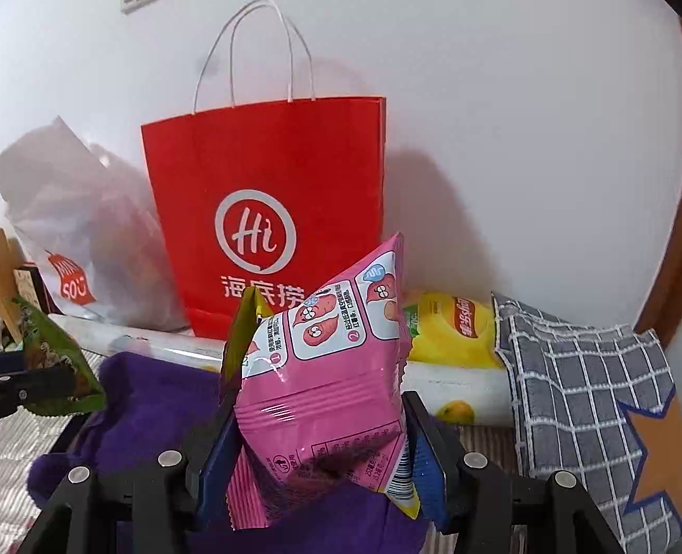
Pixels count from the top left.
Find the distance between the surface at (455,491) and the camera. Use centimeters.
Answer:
The depth is 6.0 centimetres.
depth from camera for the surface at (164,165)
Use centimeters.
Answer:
The depth is 26.2 centimetres.
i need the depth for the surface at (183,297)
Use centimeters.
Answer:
Somewhere near 35.0 centimetres.
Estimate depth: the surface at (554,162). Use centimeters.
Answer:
Roughly 30.9 centimetres.
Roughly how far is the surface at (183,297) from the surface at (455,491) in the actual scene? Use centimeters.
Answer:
Around 36.1 centimetres, point to point.
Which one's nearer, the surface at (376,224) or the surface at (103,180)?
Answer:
Should be the surface at (376,224).
